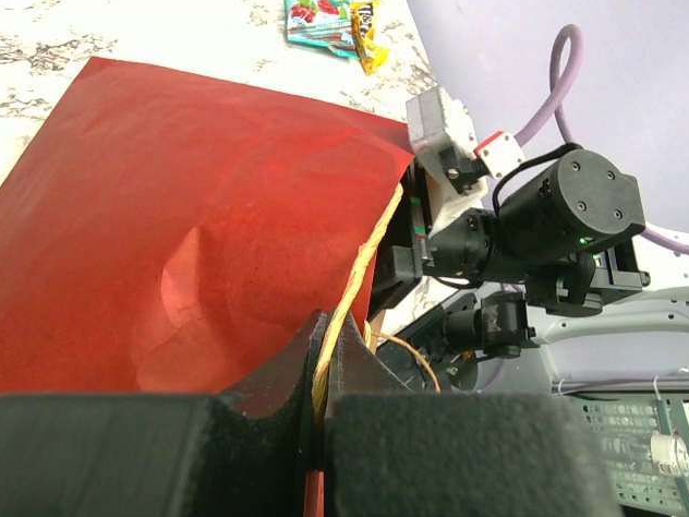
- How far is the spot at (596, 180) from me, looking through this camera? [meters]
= 0.256
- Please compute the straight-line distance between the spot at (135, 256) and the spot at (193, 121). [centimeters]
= 9.2
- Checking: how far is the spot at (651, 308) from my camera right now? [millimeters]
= 463
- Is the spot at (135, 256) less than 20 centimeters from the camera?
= yes
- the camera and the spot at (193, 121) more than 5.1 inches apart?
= yes
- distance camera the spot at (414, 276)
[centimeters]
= 24.6
